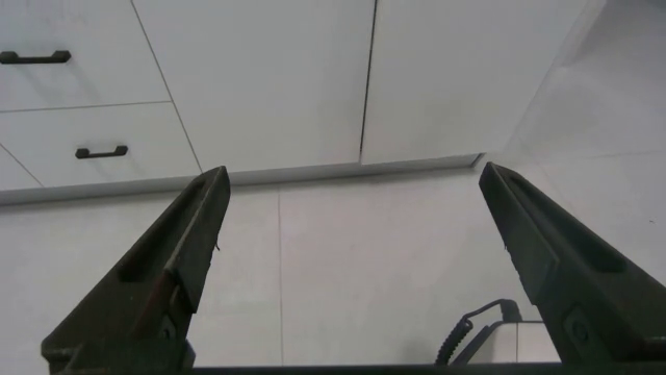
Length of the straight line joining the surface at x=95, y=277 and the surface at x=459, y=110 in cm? approx 92.9 cm
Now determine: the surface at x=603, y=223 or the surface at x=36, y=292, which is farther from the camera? I'd go with the surface at x=603, y=223.
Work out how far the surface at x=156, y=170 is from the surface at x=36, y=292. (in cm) 37.6 cm or so.
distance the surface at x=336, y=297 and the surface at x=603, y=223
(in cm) My estimate is 79.0 cm.
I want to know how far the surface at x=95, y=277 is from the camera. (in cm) The depth is 78.5 cm.
